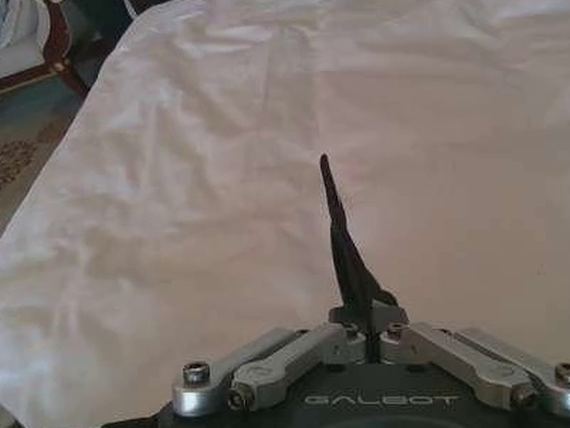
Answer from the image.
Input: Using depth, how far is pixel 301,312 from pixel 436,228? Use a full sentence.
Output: In the real scene, pixel 301,312 and pixel 436,228 are separated by 15.1 centimeters, point to point.
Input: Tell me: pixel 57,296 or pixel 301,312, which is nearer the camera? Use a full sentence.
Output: In the depth comparison of pixel 57,296 and pixel 301,312, the closer one is pixel 301,312.
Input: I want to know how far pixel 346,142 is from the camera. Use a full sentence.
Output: The image puts pixel 346,142 at a depth of 69.0 centimeters.
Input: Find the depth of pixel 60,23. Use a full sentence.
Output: Pixel 60,23 has a depth from the camera of 272.3 centimeters.
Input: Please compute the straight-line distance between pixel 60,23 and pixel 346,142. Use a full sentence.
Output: Measured in 3D, the distance from pixel 60,23 to pixel 346,142 is 248.2 centimeters.
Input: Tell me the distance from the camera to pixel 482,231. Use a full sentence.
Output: Seen from the camera, pixel 482,231 lies at a depth of 50.2 centimeters.
